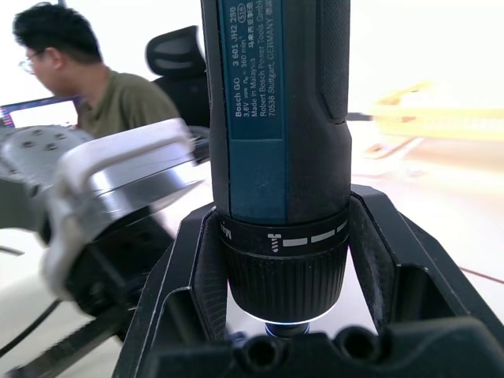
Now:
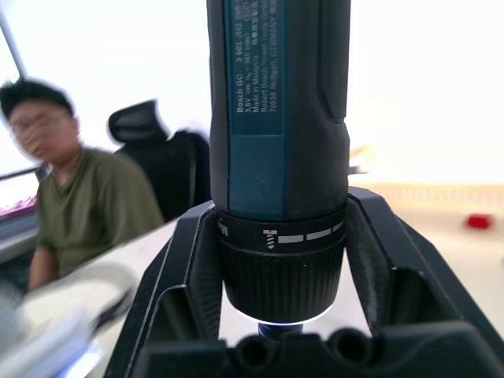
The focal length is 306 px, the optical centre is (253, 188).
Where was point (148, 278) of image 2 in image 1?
on the gripper
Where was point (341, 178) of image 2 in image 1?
on the gripper
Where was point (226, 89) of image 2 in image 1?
on the gripper
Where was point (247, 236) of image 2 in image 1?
on the gripper
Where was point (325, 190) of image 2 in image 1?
on the gripper
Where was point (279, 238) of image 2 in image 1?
moved
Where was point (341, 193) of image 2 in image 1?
on the gripper
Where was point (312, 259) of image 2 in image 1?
on the gripper
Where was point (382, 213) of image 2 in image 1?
on the gripper
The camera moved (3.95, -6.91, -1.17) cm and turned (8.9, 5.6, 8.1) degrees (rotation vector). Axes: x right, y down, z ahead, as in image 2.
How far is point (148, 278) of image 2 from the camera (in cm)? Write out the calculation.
Same point in image 1: it moves with the camera, so can't triangulate
Depth: about 6.5 cm
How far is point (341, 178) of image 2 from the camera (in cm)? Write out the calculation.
Same point in image 1: it moves with the camera, so can't triangulate
Depth: about 7.8 cm
